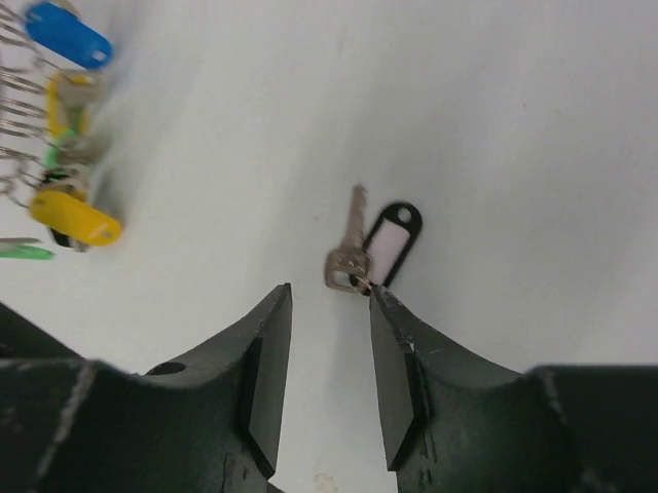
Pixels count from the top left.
Picture-wise, does getting the yellow key at pixel (56,210) to the blue key at pixel (53,28) require moving it down or up?
Answer:
Up
Is the silver key at pixel (348,261) sitting left or right of the yellow key at pixel (56,210) in the photo?
Answer:
Right
Using the silver key at pixel (348,261) as the anchor, which vertical direction in the image is the blue key at pixel (53,28)? Answer up or down.
Answer:
Up
Given that the blue key at pixel (53,28) won't move, must the silver key at pixel (348,261) go left or right to reach it?
Answer:
Left
Is the width of the yellow key at pixel (56,210) over 4 cm? Reply YES or NO.
Answer:
NO
